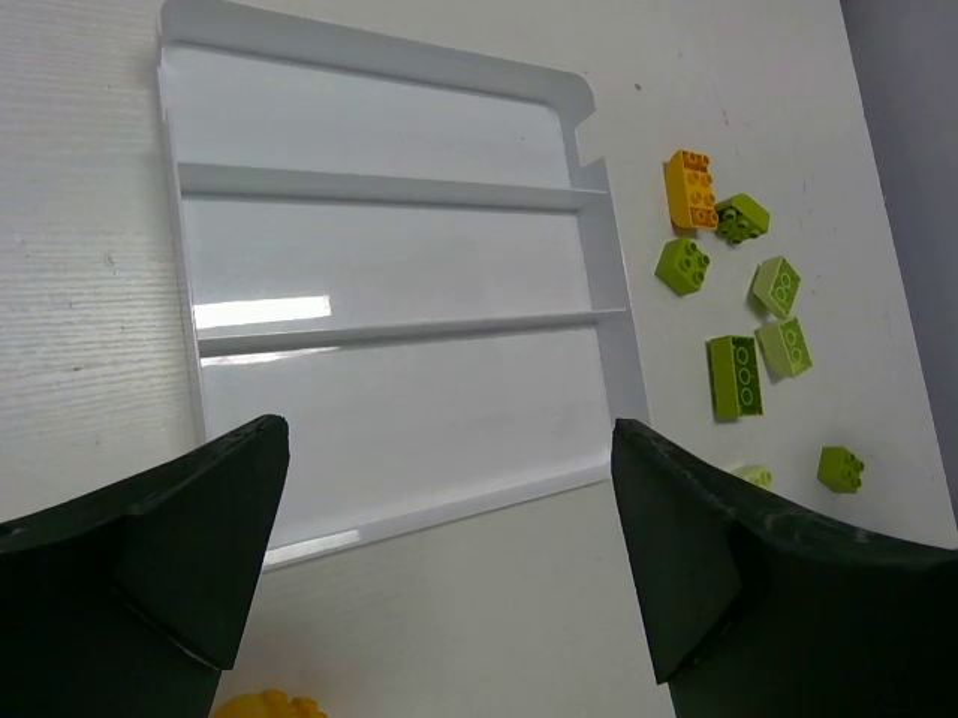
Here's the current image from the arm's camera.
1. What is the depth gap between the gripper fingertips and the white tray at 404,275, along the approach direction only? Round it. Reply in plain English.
The axial distance from the jaws to the white tray is 0.17 meters.
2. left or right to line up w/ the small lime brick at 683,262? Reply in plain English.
For alignment with the small lime brick at 683,262, the direction of travel is right.
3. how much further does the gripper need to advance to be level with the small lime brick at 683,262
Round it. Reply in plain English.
Along where the gripper points, the separation between its tips and the small lime brick at 683,262 is 0.26 meters.
